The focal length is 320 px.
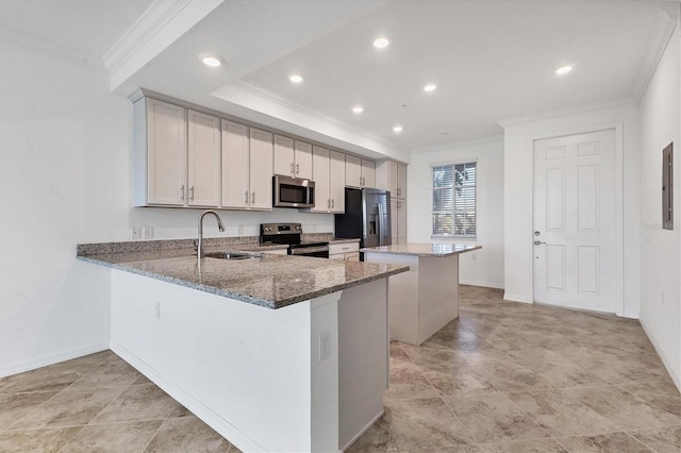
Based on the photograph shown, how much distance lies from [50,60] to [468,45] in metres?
3.49

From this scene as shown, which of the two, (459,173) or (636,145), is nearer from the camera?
(636,145)

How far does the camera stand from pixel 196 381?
1.88 meters

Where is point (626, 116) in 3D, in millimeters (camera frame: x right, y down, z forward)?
(3435, -1324, 3789)

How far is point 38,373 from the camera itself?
2.46 metres

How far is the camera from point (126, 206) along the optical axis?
9.96 ft

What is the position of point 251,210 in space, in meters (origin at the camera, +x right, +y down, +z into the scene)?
(-1.07, -0.20, 3.80)

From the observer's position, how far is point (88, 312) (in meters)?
2.84

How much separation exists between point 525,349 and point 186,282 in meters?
2.90

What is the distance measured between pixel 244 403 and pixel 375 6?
2243mm

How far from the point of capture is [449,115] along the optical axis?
14.2 feet

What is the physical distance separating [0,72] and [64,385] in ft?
7.89

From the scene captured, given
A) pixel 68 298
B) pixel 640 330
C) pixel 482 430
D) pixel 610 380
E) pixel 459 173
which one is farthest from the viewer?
pixel 459 173

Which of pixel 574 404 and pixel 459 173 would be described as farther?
pixel 459 173

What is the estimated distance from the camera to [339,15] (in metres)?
1.86

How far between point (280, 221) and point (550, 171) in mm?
3806

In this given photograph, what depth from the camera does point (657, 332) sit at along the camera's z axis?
2.81 meters

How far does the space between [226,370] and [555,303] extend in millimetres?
4441

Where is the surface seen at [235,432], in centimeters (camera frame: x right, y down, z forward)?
(-54, 106, 163)

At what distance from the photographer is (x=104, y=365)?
2586 mm

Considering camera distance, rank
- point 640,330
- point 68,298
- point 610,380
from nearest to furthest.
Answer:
point 610,380, point 68,298, point 640,330

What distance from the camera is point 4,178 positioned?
2410 mm

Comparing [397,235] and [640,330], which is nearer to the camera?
[640,330]
